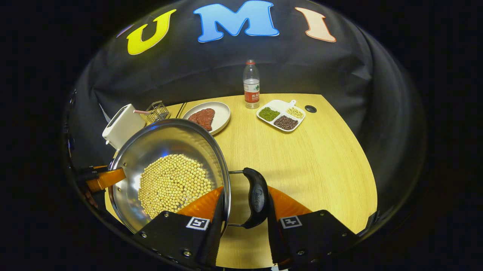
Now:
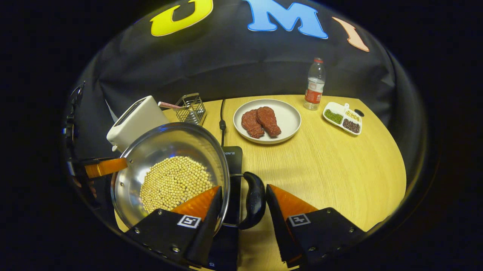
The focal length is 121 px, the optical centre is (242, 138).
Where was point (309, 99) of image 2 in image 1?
[246, 99]
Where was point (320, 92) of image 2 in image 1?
[255, 92]
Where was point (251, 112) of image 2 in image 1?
[195, 114]
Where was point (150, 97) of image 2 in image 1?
[130, 105]
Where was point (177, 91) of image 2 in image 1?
[151, 97]
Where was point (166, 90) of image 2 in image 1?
[142, 97]
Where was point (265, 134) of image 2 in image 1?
hidden
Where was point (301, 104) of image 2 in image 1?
[244, 103]
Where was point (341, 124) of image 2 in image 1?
[272, 121]
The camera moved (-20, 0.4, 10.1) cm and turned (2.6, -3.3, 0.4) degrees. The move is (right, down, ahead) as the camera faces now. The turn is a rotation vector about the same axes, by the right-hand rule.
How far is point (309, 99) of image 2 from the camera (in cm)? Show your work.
Same point in image 1: (246, 99)
Lens distortion: too large to triangulate
Depth ≈ 36.7 cm
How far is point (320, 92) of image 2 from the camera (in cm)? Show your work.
Same point in image 1: (255, 92)
Lens distortion: too large to triangulate
Depth ≈ 32.8 cm
